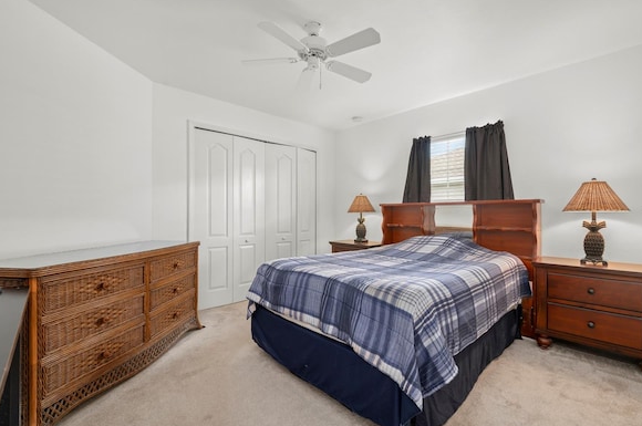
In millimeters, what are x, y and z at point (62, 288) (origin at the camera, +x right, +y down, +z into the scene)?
(-1461, 425, 1769)

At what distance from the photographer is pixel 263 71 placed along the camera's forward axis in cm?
305

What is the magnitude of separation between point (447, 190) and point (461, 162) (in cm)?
38

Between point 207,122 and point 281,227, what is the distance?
5.72 ft

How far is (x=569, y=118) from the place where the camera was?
2.88 metres

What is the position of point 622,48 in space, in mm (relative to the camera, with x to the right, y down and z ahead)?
(2599, -1421, 2556)

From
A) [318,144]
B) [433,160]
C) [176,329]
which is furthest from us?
[318,144]

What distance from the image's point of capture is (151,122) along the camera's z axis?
11.0 feet

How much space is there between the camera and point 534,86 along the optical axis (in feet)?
10.1

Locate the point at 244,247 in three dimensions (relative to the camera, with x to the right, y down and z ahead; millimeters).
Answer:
(-1029, 459, 4140)

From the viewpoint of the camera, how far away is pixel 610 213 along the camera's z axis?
8.65 ft

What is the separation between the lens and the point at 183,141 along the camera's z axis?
3.58 m

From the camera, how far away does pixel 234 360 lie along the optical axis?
249 cm

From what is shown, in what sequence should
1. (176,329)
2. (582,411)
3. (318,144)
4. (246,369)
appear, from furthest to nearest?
(318,144), (176,329), (246,369), (582,411)

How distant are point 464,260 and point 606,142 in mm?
1642

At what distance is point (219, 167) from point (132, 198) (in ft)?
3.60

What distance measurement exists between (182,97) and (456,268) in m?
3.42

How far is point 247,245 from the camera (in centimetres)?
417

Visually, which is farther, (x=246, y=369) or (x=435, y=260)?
(x=435, y=260)

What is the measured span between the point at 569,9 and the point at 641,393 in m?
2.60

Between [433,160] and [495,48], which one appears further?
[433,160]

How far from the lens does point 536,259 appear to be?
2748 millimetres

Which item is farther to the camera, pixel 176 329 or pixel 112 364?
pixel 176 329
